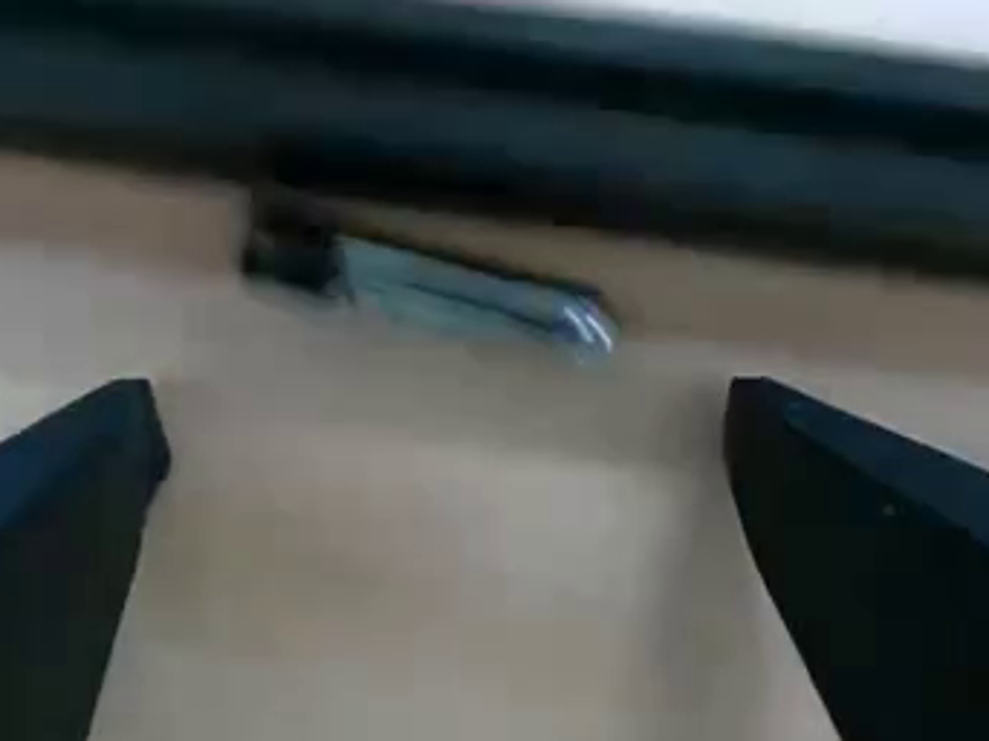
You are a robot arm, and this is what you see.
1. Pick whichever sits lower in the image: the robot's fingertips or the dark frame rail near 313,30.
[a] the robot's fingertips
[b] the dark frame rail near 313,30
a
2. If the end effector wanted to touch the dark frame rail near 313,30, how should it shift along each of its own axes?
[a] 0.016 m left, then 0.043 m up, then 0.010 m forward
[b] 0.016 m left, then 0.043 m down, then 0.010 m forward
a
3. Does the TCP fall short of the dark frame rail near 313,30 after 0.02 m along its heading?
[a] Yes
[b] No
b
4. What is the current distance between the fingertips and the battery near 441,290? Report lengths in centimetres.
1.5 cm
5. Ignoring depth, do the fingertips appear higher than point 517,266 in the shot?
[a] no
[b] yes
a
